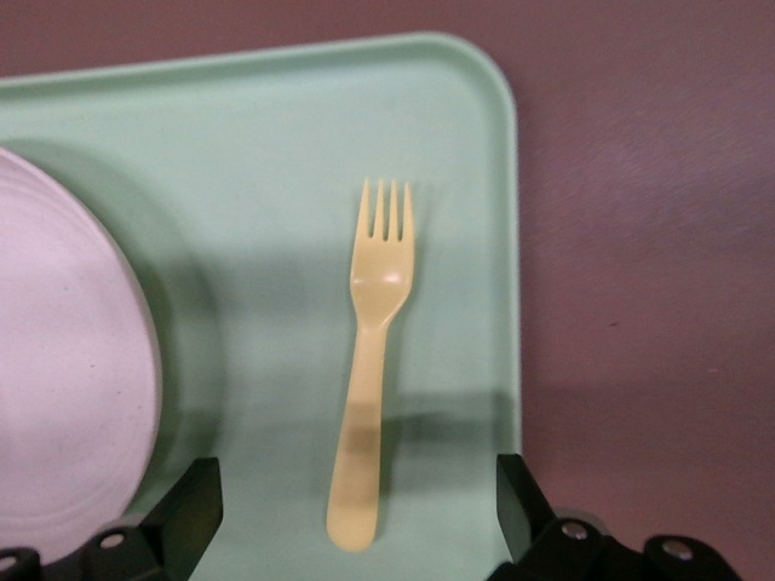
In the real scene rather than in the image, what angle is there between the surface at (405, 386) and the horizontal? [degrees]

0

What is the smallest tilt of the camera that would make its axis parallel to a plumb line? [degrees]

11

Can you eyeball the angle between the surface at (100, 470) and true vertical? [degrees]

81

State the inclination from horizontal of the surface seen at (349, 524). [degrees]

7

